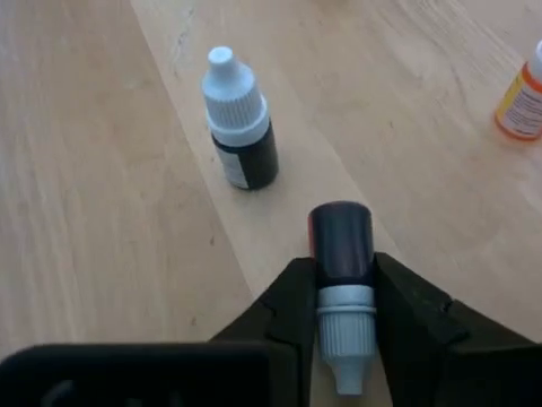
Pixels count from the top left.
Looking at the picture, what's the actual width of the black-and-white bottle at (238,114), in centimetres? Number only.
1.6

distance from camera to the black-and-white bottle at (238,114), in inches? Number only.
3.6

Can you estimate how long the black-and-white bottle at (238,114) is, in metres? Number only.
0.040

